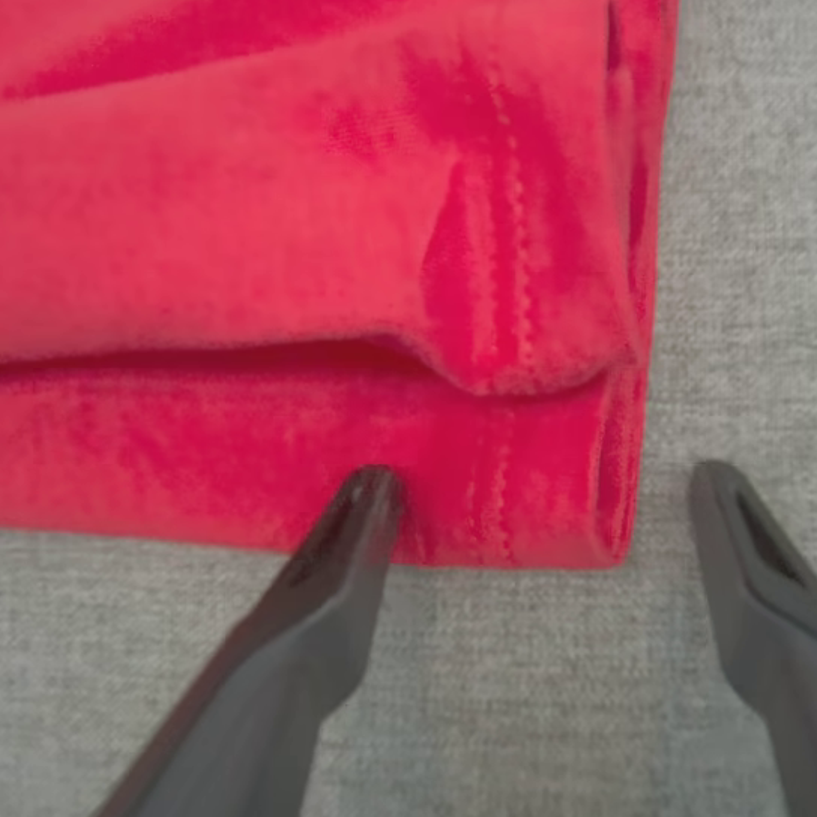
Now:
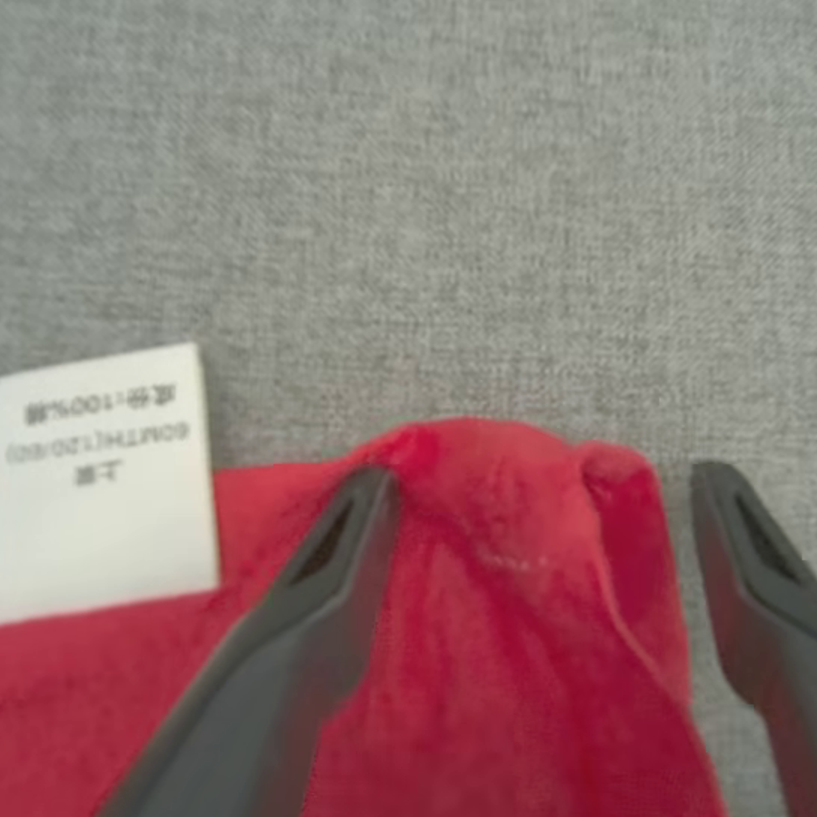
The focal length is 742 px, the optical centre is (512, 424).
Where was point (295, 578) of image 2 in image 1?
on the gripper
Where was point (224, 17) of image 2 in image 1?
out of view
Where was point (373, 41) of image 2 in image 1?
out of view
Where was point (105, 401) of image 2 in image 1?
out of view
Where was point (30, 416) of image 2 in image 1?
out of view
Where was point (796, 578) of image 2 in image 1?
on the gripper
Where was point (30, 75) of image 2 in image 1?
out of view
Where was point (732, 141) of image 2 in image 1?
out of view
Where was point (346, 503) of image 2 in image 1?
on the gripper
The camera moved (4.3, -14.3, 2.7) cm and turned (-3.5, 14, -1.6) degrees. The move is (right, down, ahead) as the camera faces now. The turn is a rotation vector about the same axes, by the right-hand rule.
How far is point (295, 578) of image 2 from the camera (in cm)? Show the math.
In image 1: it moves with the camera, so can't triangulate
Depth ~ 8.2 cm
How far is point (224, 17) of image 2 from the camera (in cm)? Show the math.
In image 1: out of view, so can't triangulate
Depth ~ 10.9 cm
